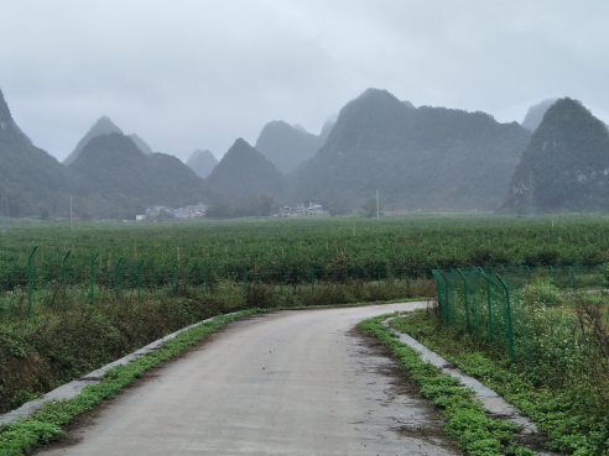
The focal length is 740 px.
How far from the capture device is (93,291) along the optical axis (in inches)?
703

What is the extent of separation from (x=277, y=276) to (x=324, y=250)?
10.3m

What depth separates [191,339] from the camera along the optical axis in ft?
58.9

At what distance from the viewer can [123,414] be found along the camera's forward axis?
29.9 ft

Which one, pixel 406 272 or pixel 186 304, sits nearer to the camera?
pixel 186 304

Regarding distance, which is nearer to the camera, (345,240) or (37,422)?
(37,422)

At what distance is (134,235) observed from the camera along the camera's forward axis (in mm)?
77756

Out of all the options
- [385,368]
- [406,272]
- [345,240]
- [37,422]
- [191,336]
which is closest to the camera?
[37,422]

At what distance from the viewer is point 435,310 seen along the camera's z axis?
22.8 meters

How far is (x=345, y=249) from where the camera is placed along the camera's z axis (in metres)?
45.8

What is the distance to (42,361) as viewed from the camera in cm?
1121

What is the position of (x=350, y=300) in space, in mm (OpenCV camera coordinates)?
(2073, 3349, 34467)

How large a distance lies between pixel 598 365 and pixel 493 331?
18.5 ft

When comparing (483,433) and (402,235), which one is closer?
(483,433)

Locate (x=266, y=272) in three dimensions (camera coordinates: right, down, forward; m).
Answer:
(-1.89, 2.18, 36.19)

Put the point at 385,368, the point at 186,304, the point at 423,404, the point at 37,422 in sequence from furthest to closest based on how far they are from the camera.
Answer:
the point at 186,304, the point at 385,368, the point at 423,404, the point at 37,422

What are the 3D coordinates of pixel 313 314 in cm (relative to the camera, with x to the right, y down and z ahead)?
(31, 326, 2816)

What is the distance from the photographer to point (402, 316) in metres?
24.6

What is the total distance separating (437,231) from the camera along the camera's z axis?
65737 millimetres

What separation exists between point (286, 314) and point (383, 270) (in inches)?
485

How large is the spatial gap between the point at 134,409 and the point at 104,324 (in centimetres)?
573

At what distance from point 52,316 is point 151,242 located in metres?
44.9

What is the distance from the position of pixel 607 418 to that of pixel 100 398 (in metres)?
6.15
